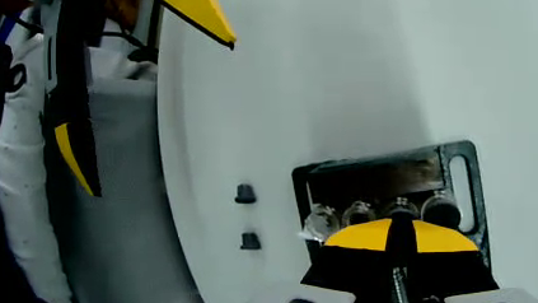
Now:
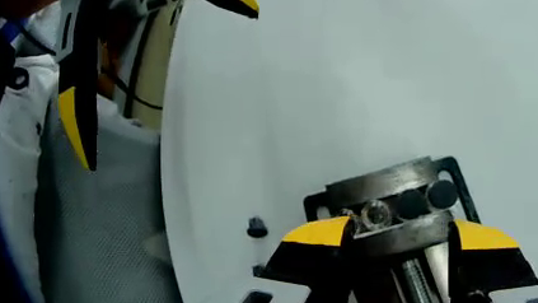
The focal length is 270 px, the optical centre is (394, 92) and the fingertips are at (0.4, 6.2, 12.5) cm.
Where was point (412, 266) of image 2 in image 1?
[398, 271]
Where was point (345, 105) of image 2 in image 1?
[355, 62]
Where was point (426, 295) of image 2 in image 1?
[403, 297]
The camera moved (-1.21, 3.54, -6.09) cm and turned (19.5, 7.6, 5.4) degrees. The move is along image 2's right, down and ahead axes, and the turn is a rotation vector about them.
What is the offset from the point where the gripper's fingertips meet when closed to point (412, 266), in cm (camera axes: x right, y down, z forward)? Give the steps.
In image 1: (398, 271)
Lens distortion: large, but it has little effect on this depth
With the camera's turn undone = (398, 271) rotated by (-19.5, -7.6, -5.4) degrees = (385, 452)
Shift in y = 452 - 266 = 186 px
Pixels from centre = 452 - 92 = 360 px
Depth = (focal length * move down - pixels from centre * move ahead) / shift = (270 * 3.54 - 360 * (-6.09)) / 186 = (955.8 - (-2192.4)) / 186 = 3148.2 / 186 = 16.9 cm
Right of the camera: about 1.3 cm
Down from the camera: about 12.8 cm
From the fingertips = (right, down, depth) - fingertips = (1.3, 12.8, 16.9) - (0.4, 6.2, 12.5) = (0.9, 6.6, 4.4) cm
Is that point where the fingertips would close? no
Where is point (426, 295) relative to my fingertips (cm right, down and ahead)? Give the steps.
In image 1: (403, 297)
Lens distortion: too large to triangulate
Depth by eye: about 14.9 cm
Right of the camera: about 2.3 cm
Down from the camera: about 14.2 cm
From the fingertips = (right, down, depth) - fingertips = (2.3, 14.2, 14.9) - (0.4, 6.2, 12.5) = (1.9, 8.0, 2.4) cm
Is that point where the fingertips would close? no
